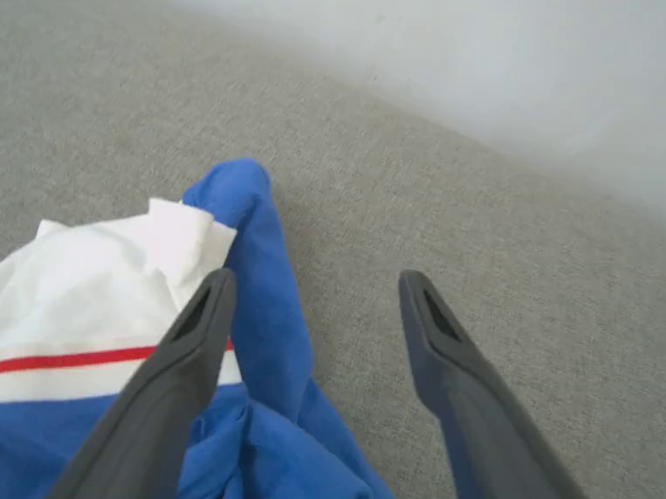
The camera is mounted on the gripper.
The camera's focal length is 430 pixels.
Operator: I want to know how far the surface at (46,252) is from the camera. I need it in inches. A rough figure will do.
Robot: Maybe 6 in.
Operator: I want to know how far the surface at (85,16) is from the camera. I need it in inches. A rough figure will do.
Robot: Maybe 12 in.
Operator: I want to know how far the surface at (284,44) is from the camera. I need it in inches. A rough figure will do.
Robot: Maybe 18 in.
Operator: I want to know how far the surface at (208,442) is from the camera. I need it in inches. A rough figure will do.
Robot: Maybe 5 in.
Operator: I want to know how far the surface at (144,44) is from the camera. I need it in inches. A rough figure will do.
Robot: Maybe 12 in.
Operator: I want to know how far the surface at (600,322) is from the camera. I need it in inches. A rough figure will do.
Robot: Maybe 10 in.
